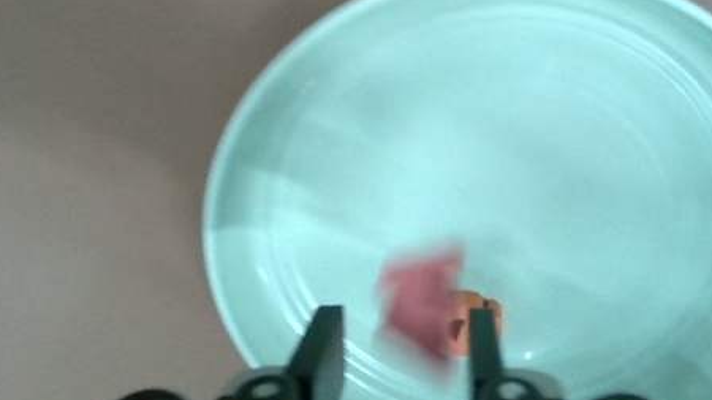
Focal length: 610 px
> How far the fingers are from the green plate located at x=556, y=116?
Straight-line range from the fingertips to the green plate: 8.5 cm.
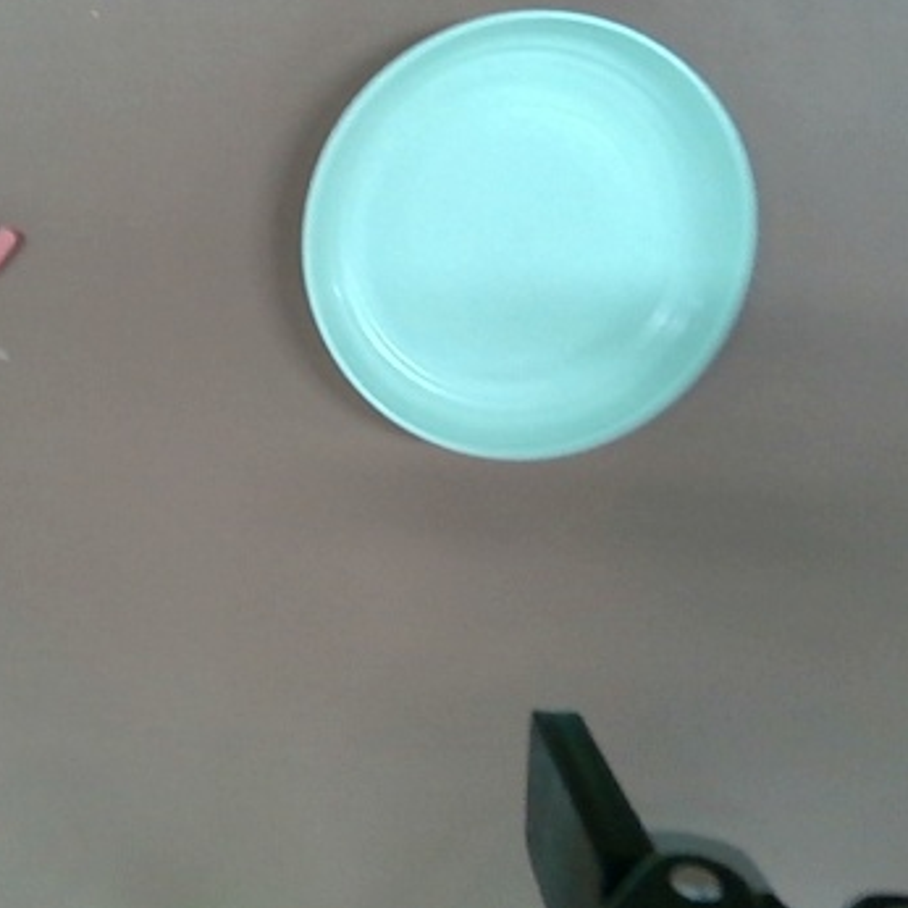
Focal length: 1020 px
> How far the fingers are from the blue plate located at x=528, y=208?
Straight-line range from the fingertips to the blue plate: 34.4 cm.
